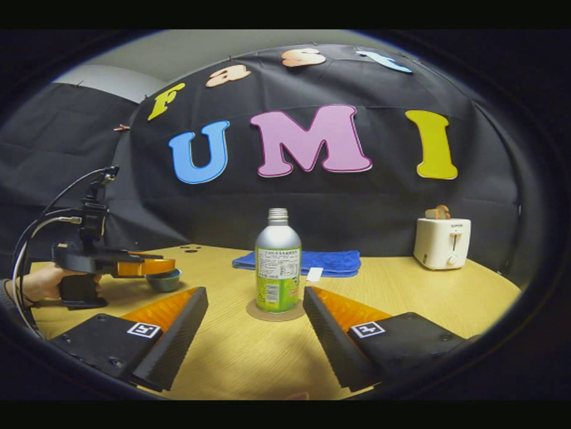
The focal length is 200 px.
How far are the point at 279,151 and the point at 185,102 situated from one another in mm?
497

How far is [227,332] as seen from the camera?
0.669 feet

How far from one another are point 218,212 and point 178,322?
0.633 meters

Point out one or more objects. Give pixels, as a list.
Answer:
- water bottle (277, 263)

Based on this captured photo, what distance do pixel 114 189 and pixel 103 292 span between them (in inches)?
30.14

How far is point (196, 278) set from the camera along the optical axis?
0.409m

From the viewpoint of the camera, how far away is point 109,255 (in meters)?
0.188

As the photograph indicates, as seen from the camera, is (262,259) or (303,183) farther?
(303,183)

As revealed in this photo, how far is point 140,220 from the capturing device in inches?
29.16

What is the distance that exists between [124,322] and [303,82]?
0.730 metres

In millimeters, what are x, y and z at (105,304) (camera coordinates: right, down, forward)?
(-301, 177, 185)

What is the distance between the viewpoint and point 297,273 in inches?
10.00

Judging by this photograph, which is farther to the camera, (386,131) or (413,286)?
(386,131)

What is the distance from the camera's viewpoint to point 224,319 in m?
0.238

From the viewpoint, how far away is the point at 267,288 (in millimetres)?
248

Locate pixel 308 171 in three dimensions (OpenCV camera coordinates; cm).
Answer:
(7.0, -14.4, 56.4)

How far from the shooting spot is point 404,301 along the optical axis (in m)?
0.257
